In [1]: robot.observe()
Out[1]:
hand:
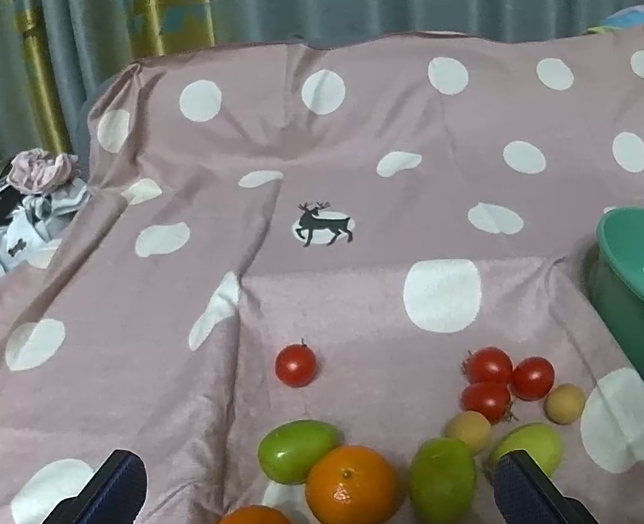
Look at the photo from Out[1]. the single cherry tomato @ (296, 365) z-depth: 268 millimeters
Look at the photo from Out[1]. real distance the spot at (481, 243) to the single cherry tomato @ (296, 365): 247 millimeters
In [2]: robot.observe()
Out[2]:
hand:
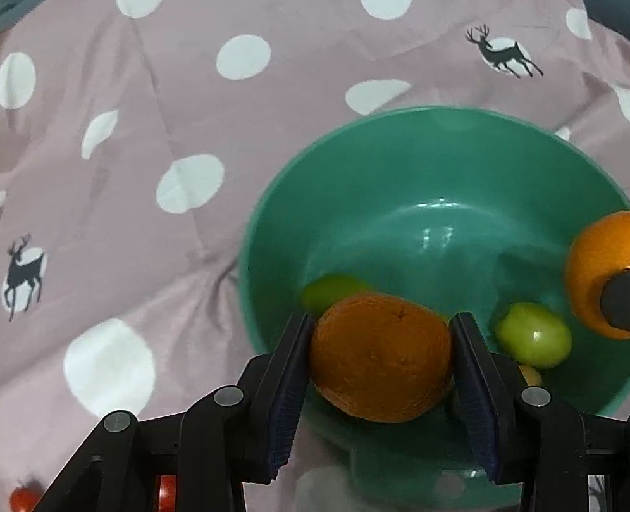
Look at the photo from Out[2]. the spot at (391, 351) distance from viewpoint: 97 millimeters
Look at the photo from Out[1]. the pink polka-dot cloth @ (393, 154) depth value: 604 millimeters
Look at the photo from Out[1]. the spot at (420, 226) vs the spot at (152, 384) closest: The spot at (152, 384)
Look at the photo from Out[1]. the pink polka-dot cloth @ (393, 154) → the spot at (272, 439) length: 491 millimeters
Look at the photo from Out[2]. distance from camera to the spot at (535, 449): 61 millimeters
